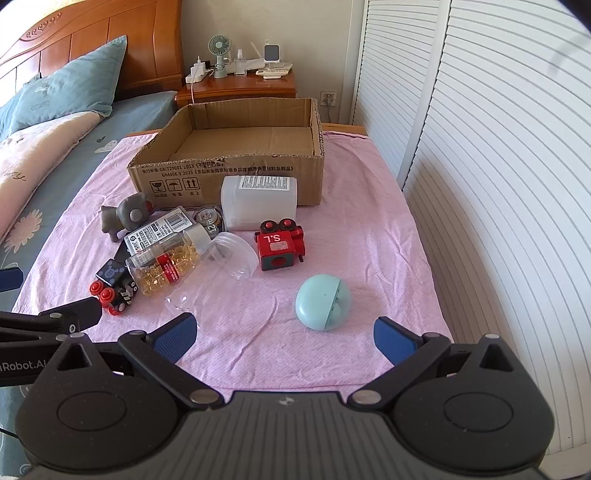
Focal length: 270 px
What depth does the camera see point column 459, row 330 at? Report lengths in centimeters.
48.1cm

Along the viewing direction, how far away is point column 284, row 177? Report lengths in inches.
12.1in

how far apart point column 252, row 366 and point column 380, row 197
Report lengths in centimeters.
28.5cm

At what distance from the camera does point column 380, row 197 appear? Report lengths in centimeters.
37.4cm

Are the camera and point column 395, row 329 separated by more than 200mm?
nope

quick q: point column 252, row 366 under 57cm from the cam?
yep

